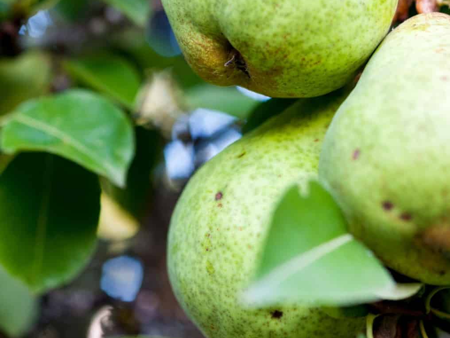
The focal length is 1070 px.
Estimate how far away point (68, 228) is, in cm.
45.0
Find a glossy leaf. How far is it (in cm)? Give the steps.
Pixel: (316, 257)
Edge pixels: (270, 228), (412, 293)
Apparent size = √((412 - 270)² + (293 - 228)²) = 156 px
Physical size ≈ 4.0 cm
Depth = focal length × physical size / apparent size = 1070 × 4.0 / 156 = 27.4 cm
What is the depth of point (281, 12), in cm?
32.6
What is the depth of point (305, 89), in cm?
34.9
